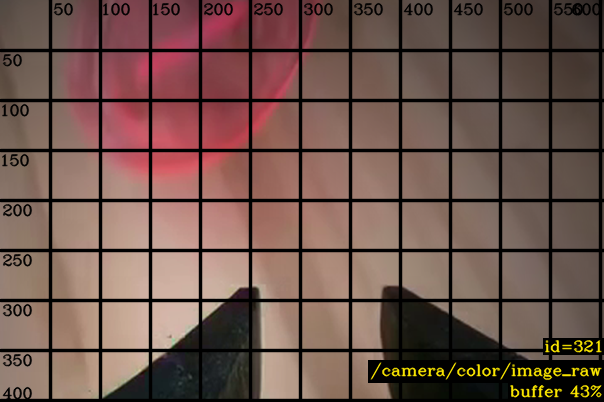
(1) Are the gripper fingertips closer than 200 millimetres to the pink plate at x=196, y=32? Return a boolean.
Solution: False
